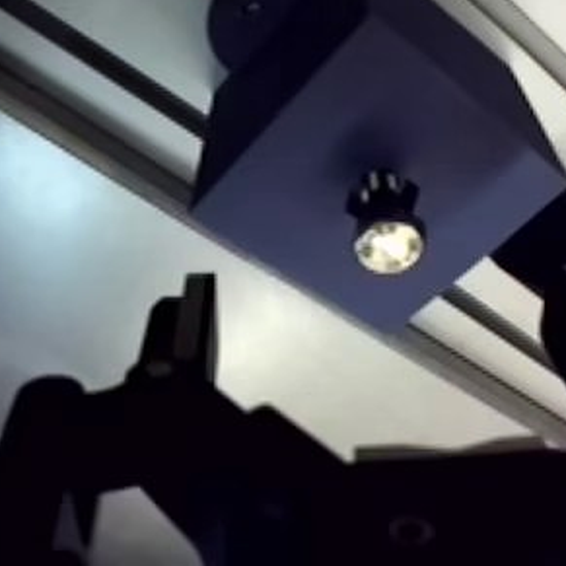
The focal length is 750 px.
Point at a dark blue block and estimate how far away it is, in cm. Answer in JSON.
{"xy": [372, 90], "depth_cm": 17.7}
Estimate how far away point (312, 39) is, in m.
0.189
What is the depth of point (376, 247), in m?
0.180
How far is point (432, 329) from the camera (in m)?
0.322
